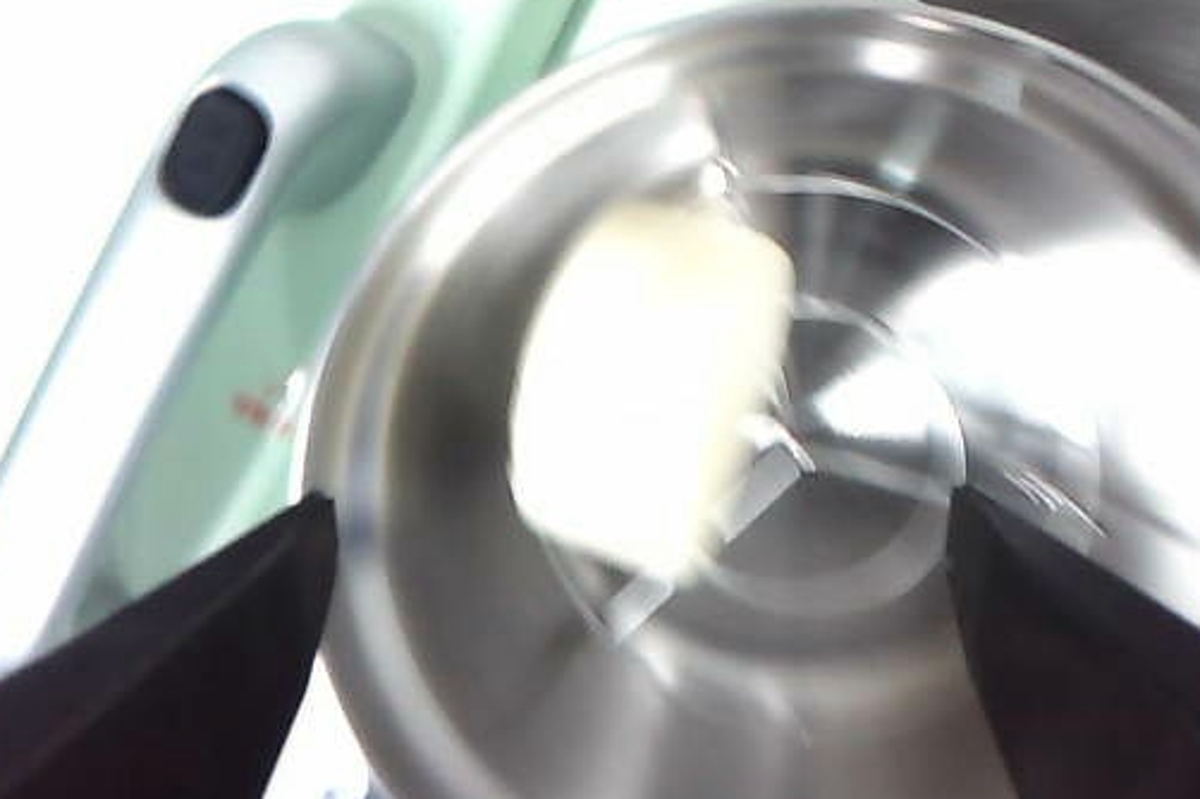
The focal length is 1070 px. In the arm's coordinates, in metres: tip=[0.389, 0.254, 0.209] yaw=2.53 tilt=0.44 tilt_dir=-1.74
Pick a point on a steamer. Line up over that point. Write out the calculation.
Steamer: pixel (813, 441)
Going straight down, the gripper lands at: (712, 453)
Gap right in the image ≈ 0.016 m
Gap up in the image ≈ -0.001 m
Image right, in the arm's axes = (cos(yaw), sin(yaw)) = (cos(2.53), sin(2.53)) = (-0.819, 0.574)
Image up, in the arm's axes = (-sin(yaw), cos(yaw)) = (-0.574, -0.819)
Move = gap right × image right + gap up × image up = 0.016 × (-0.819, 0.574) + (-0.001) × (-0.574, -0.819) = (-0.013, 0.010) m
New position = tip + move = (0.389, 0.254) + (-0.013, 0.010) = (0.376, 0.264) m
Distance to move = √((-0.013)² + 0.010²) = 0.016 m
Lined up already (within 0.02 m)? 0.016 < 0.02, so yes
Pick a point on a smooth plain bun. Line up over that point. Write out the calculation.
Smooth plain bun: pixel (646, 379)
Going straight down, the gripper lands at: (712, 453)
Gap right in the image ≈ -0.010 m
Gap up in the image ≈ 0.013 m
Image right, in the arm's axes = (cos(yaw), sin(yaw)) = (cos(2.53), sin(2.53)) = (-0.819, 0.574)
Image up, in the arm's axes = (-sin(yaw), cos(yaw)) = (-0.574, -0.819)
Move = gap right × image right + gap up × image up = -0.010 × (-0.819, 0.574) + 0.013 × (-0.574, -0.819) = (0.001, -0.016) m
New position = tip + move = (0.389, 0.254) + (0.001, -0.016) = (0.390, 0.238) m
Distance to move = √(0.001² + (-0.016)²) = 0.016 m
Lined up already (within 0.02 m)? 0.016 < 0.02, so yes
